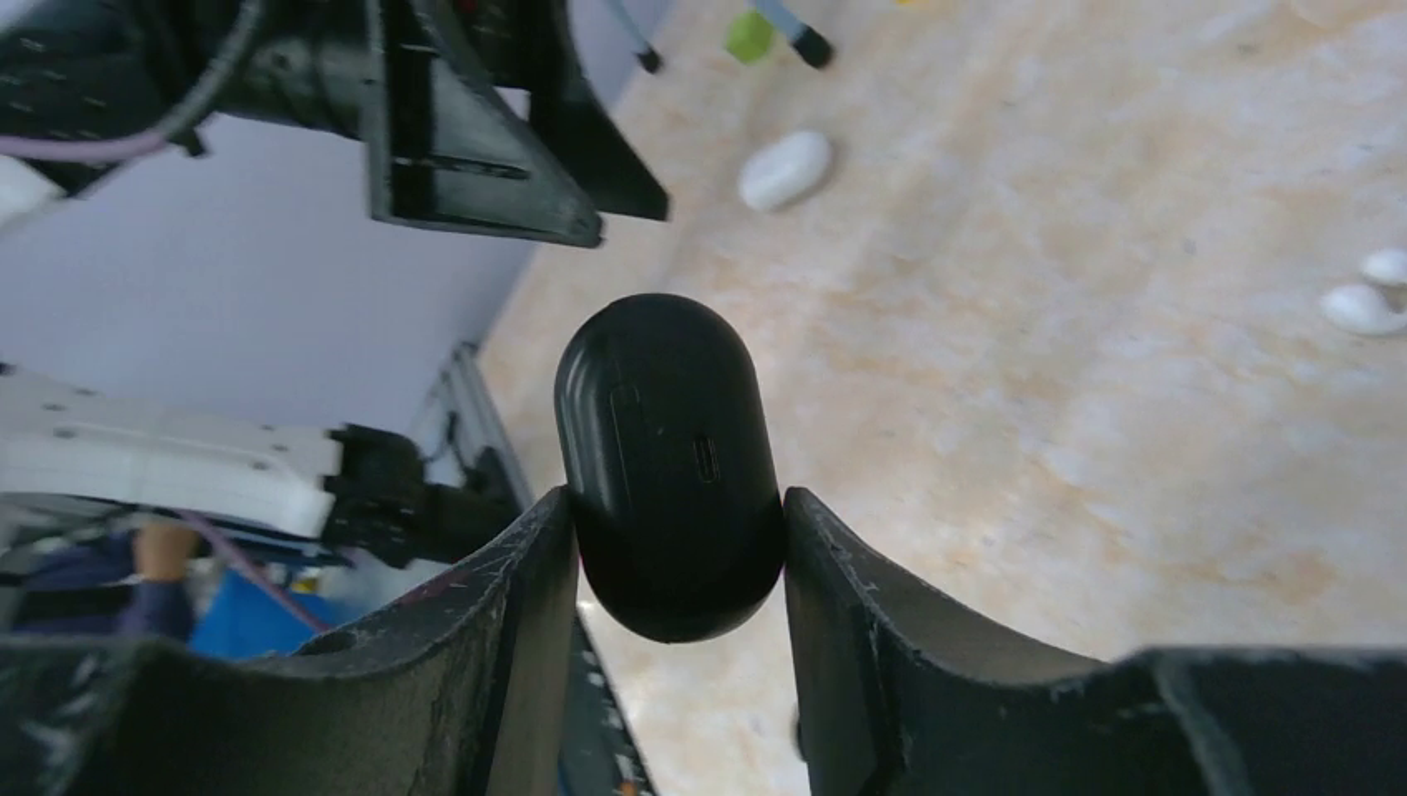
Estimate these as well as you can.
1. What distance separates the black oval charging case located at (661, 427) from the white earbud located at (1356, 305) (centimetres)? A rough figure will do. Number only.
23
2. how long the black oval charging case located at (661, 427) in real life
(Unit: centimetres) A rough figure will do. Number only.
6
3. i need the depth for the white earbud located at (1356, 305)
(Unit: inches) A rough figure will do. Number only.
9
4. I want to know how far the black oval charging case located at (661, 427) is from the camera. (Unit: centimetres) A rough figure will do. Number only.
13
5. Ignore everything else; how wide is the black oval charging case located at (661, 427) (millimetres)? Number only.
38
